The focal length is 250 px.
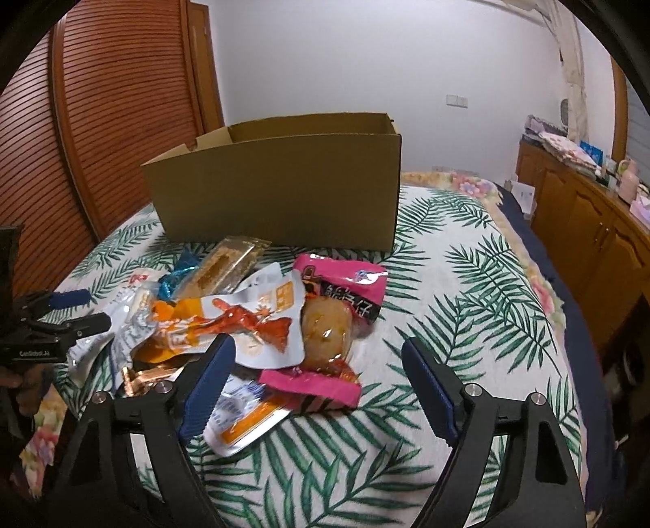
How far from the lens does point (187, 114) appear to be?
913mm

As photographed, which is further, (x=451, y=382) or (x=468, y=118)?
(x=468, y=118)

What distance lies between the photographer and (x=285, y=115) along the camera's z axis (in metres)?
1.773

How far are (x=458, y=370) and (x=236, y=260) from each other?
0.704 feet

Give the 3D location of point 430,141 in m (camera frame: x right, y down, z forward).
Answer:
(0.883, -0.998, 1.636)

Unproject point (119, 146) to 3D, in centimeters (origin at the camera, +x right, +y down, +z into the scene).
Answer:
(-73.0, -45.2, 61.4)

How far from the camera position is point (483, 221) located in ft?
0.973

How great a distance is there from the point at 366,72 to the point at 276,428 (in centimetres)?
204.4

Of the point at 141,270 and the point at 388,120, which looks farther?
the point at 388,120

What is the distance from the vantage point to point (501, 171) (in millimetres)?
1563

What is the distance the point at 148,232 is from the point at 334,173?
13.42 inches

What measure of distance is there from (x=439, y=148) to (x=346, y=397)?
206.4cm

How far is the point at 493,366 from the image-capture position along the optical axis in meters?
0.142

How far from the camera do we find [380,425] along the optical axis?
0.418 feet

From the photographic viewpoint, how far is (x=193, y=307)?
0.609 ft

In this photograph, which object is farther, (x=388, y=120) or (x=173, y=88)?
(x=173, y=88)

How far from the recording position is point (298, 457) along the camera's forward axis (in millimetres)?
115

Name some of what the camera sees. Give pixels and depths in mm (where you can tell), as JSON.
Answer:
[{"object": "brown snack", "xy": [329, 329], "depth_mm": 148}, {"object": "wooden cabinet", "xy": [589, 244]}, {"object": "white-and-orange packet", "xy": [252, 321], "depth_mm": 165}, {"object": "slatted wooden door", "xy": [102, 122]}]
